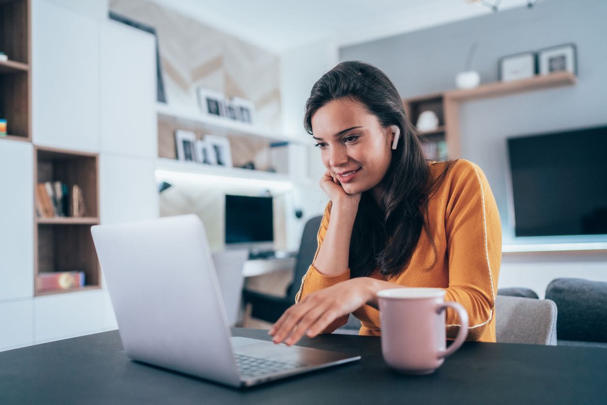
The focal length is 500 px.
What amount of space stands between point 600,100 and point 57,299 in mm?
4200

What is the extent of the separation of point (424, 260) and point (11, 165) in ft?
7.43

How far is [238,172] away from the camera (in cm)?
426

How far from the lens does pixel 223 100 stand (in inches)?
175

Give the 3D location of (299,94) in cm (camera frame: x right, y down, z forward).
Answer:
(-4, -114, 526)

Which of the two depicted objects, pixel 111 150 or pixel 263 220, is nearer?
pixel 111 150

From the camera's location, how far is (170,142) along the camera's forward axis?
4109 millimetres

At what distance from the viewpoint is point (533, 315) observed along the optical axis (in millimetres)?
1116

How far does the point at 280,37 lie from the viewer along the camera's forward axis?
5074mm

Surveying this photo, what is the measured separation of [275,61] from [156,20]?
1.57 m

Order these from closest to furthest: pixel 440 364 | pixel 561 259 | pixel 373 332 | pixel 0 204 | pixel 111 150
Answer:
pixel 440 364 → pixel 373 332 → pixel 0 204 → pixel 111 150 → pixel 561 259

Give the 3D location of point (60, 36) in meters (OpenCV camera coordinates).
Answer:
(-1.36, -0.93, 2.80)

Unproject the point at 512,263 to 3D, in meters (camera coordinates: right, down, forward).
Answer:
(1.67, 0.49, 4.00)

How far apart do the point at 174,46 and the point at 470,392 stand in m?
4.20

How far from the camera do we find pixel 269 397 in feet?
1.79

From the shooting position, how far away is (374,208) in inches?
51.9

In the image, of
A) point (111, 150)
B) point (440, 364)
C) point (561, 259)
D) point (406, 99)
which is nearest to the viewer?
point (440, 364)

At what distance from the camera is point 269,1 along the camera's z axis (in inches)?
167

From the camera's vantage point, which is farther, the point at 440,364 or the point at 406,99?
the point at 406,99

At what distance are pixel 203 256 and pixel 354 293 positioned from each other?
252 millimetres

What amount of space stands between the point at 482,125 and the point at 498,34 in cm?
81

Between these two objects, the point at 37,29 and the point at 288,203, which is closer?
the point at 37,29

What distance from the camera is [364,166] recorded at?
3.98ft
